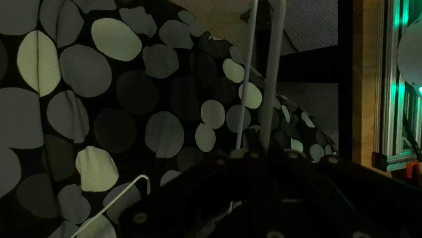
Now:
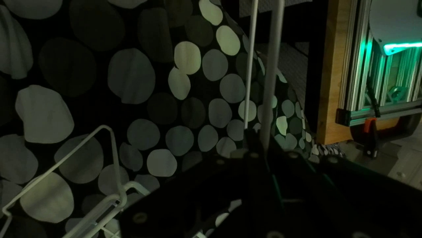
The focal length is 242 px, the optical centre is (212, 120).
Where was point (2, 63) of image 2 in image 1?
[68, 132]
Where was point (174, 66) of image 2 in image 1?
[200, 122]
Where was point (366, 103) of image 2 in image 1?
[405, 147]
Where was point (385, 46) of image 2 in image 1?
[419, 88]
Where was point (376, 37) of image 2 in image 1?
[408, 80]
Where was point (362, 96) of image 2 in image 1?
[399, 140]
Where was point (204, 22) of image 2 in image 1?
[227, 81]
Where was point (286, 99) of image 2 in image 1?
[314, 144]
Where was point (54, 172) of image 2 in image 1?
[102, 214]
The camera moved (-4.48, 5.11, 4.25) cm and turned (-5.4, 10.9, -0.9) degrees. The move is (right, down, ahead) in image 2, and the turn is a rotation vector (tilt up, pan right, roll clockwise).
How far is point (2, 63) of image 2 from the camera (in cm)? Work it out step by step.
Match in image 1: (68, 132)
Lens distortion: small
With the camera's turn undone = (68, 132) rotated by (5.4, -10.9, 0.9) degrees = (-3, 106)
Disparity in y = 106 − 63 = 43 px
Pixels from centre = 106 − 120 = -14 px
Depth = (focal length × move down − pixels from centre × move ahead) ÷ disparity = (242 × 5.11 − (-14) × 4.25) ÷ 43 = (1236.62 − (-59.5)) ÷ 43 = 1296.12 ÷ 43 = 30.1 cm
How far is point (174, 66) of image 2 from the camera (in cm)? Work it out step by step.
Match in image 1: (200, 122)
Lens distortion: small
With the camera's turn undone = (200, 122) rotated by (5.4, -10.9, 0.9) degrees = (153, 98)
Disparity in y = 98 − 66 = 32 px
Pixels from centre = 98 − 120 = -22 px
Depth = (focal length × move down − pixels from centre × move ahead) ÷ disparity = (242 × 5.11 − (-22) × 4.25) ÷ 32 = (1236.62 − (-93.5)) ÷ 32 = 1330.12 ÷ 32 = 41.6 cm
